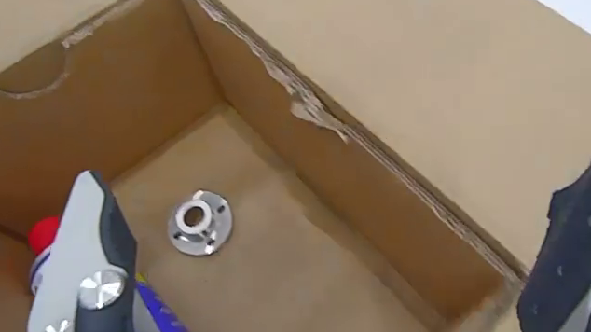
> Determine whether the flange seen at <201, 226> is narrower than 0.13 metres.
Yes.
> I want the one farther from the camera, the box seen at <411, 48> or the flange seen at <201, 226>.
The flange.
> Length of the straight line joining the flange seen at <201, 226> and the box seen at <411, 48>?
22.6 centimetres.
